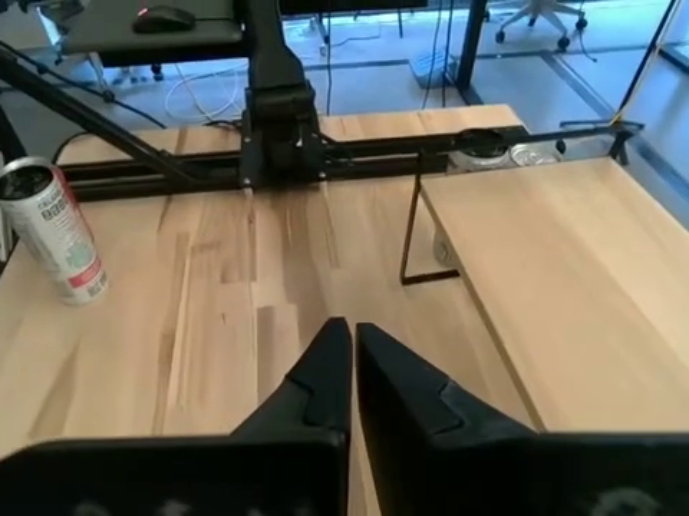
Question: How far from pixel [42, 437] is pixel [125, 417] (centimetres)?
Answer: ~7.5 centimetres

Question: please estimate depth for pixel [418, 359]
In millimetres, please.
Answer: 83 millimetres, roughly.

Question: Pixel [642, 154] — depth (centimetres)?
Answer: 224.3 centimetres from the camera.

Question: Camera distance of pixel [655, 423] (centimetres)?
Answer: About 28.1 centimetres from the camera.

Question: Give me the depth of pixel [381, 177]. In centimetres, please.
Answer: The camera is 70.2 centimetres from pixel [381, 177].

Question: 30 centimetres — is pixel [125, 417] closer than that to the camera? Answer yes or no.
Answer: No.

